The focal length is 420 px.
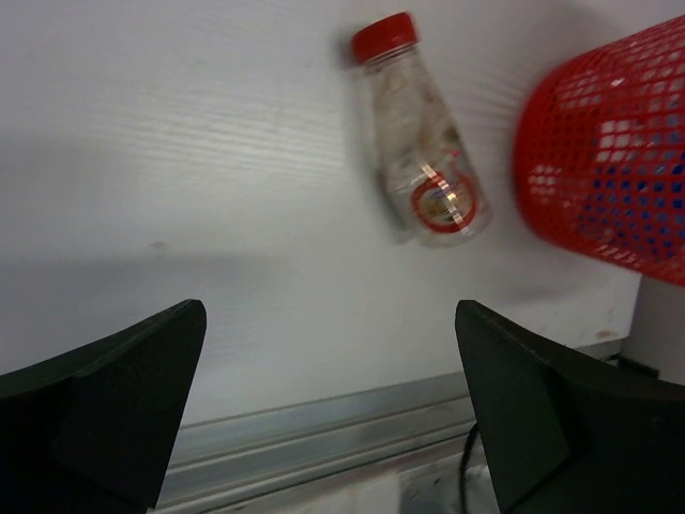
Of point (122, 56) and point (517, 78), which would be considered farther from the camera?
point (517, 78)

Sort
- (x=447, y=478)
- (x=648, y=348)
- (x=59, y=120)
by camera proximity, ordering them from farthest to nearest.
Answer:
1. (x=648, y=348)
2. (x=447, y=478)
3. (x=59, y=120)

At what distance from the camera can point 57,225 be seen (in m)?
0.209

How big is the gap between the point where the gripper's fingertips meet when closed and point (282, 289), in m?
0.131

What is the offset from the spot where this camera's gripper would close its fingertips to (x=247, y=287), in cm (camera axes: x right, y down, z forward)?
(-5.6, -0.1, 11.4)

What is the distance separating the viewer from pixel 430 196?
0.262 meters

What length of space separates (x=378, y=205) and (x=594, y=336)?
0.342 meters

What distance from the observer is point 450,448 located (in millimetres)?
386

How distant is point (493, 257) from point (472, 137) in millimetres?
106

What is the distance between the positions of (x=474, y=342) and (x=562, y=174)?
9.70 inches

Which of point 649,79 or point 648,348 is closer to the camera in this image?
point 649,79

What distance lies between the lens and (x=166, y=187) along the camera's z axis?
230mm

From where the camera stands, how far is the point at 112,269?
0.225 m

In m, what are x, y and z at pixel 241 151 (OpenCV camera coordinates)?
(-0.061, -0.066, 0.246)

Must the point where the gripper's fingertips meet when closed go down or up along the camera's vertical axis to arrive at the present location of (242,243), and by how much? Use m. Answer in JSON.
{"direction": "up", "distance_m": 0.028}

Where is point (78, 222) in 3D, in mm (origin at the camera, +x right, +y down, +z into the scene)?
(-137, -21, 213)

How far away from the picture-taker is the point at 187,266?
24.4 cm

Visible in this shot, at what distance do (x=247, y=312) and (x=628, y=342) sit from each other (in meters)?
0.554

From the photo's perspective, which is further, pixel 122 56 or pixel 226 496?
pixel 226 496

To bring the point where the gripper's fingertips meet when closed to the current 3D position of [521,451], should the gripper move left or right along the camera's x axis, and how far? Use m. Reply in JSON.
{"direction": "right", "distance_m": 0.046}

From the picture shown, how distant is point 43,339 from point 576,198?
360 mm

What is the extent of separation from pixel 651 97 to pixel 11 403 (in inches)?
13.11

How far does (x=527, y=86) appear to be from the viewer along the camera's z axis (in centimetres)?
35.0

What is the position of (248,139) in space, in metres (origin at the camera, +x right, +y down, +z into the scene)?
(-0.057, -0.073, 0.247)

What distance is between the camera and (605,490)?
0.069 meters

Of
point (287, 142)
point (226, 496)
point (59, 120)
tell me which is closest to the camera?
point (59, 120)

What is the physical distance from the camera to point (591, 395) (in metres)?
0.068
